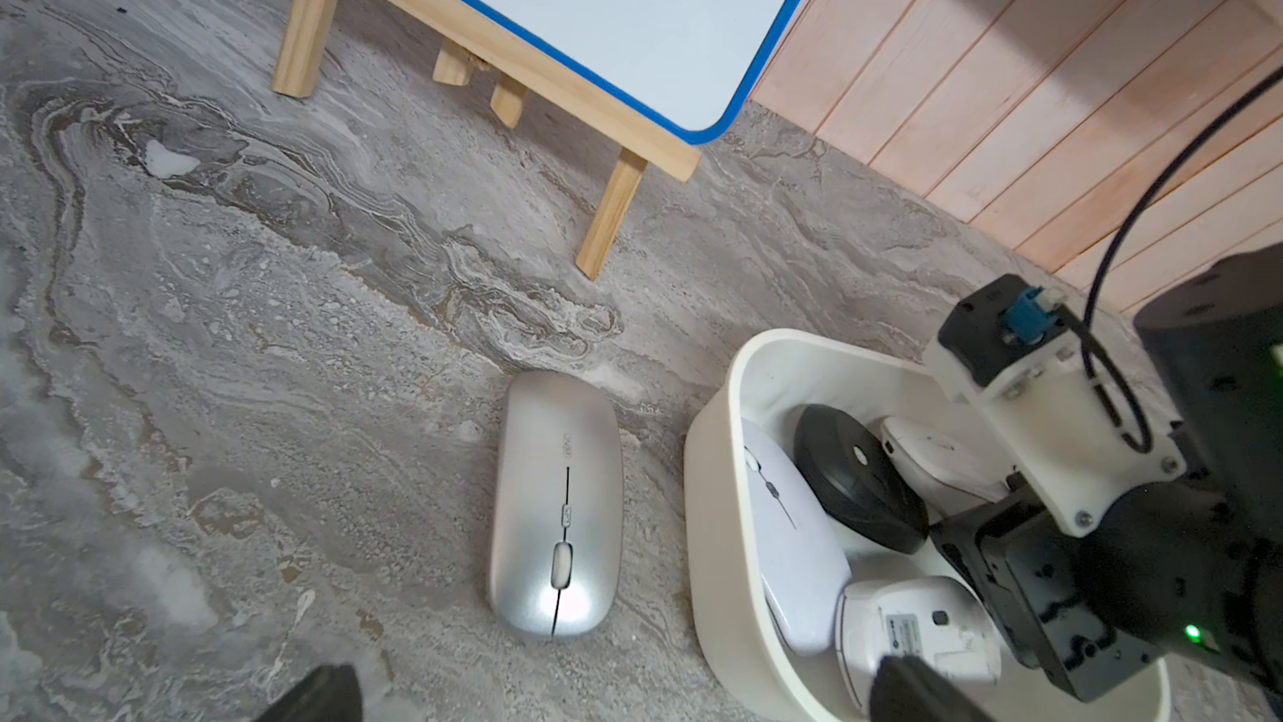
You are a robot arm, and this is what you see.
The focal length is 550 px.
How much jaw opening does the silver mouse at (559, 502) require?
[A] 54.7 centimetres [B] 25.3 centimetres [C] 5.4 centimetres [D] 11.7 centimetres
[C] 5.4 centimetres
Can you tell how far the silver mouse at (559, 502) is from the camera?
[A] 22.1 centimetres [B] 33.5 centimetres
[A] 22.1 centimetres
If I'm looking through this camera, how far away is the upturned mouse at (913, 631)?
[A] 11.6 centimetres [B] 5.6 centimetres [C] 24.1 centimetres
[C] 24.1 centimetres
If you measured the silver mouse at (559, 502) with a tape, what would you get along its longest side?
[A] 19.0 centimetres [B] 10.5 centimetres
[B] 10.5 centimetres
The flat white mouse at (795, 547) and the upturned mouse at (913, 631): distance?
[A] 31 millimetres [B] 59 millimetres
[B] 59 millimetres
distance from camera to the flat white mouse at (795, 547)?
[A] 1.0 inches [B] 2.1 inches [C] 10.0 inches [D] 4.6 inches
[C] 10.0 inches
